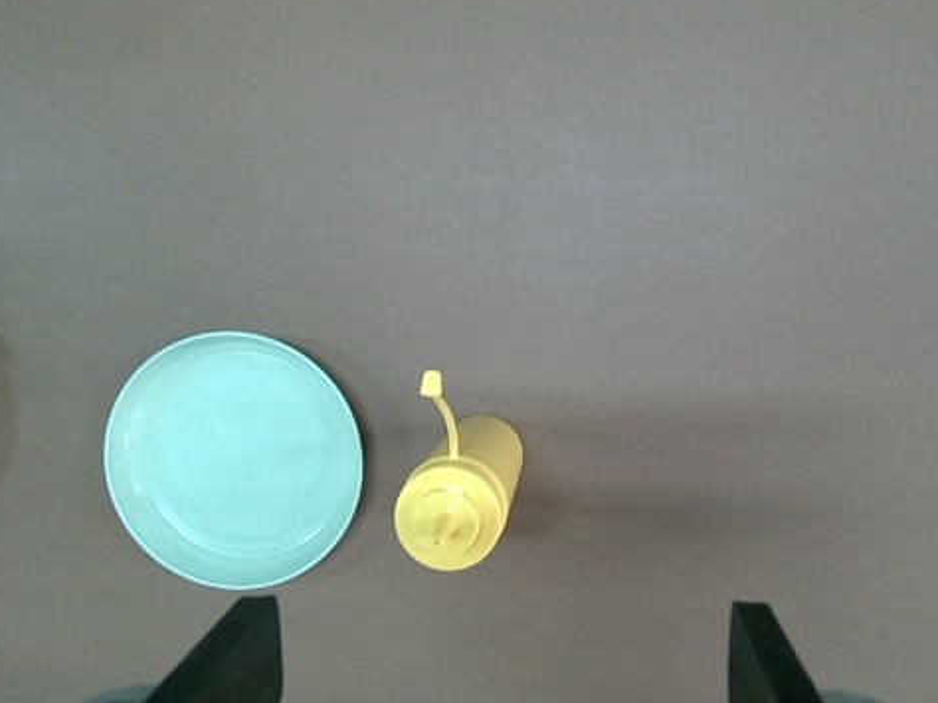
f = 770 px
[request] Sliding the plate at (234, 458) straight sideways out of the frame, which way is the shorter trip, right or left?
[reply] Left
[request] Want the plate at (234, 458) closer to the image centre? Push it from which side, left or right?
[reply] Left
